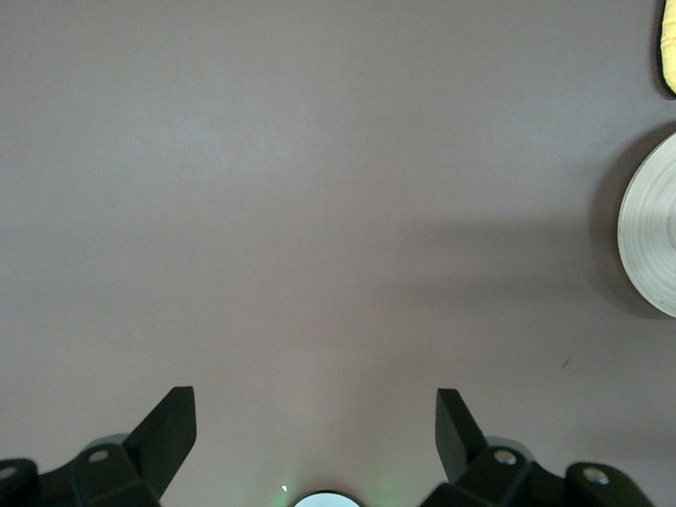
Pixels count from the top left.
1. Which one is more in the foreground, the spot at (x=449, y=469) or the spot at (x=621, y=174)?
The spot at (x=449, y=469).
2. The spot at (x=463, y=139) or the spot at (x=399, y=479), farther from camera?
The spot at (x=399, y=479).
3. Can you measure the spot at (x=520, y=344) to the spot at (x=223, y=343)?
18.7 in.
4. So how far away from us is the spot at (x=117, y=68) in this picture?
23.0 in.
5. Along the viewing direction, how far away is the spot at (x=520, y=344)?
25.5 in.
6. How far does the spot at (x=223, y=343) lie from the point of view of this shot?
26.0 in.
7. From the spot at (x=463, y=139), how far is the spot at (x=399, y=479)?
22.3 in.
